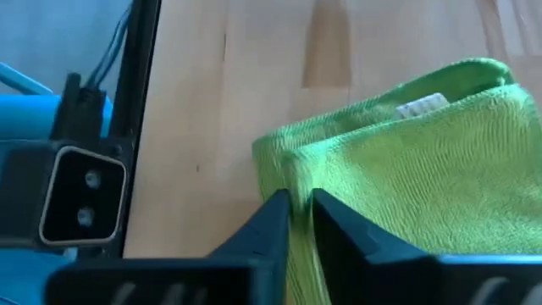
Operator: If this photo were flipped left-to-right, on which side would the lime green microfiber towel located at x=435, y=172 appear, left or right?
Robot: Left.
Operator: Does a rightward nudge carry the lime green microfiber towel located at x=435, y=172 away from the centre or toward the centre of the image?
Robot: Away from the centre.
